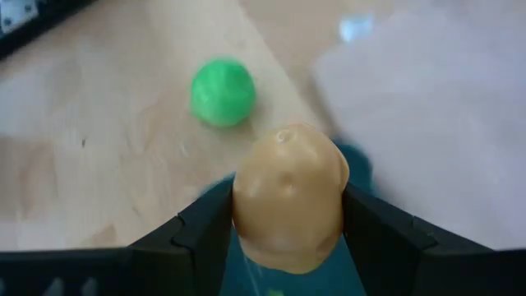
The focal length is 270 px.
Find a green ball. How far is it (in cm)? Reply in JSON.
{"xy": [223, 87], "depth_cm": 18.6}
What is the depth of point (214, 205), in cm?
8.3
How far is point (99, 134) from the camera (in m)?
0.26
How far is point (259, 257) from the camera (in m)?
0.10
